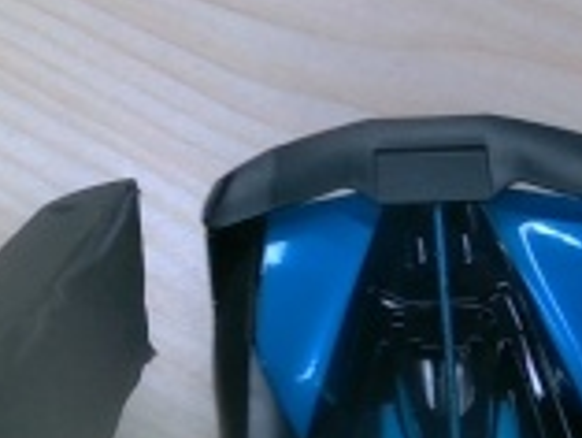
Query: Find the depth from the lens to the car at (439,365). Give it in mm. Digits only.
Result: 79
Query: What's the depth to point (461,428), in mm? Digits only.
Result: 78
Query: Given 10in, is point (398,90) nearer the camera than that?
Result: Yes.
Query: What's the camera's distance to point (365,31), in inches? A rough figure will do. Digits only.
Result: 7
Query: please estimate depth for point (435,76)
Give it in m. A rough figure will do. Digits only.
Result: 0.17
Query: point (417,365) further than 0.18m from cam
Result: No.
